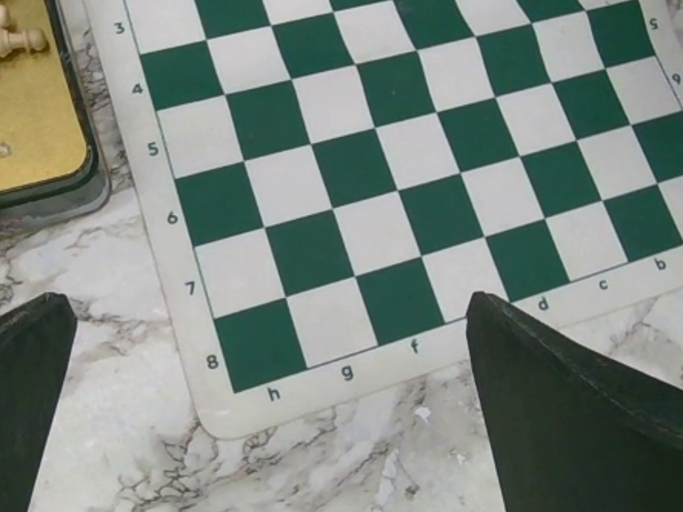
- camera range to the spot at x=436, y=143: 36.6 cm
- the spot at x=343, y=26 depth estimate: 37.2 cm
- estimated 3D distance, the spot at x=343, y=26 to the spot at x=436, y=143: 8.5 cm
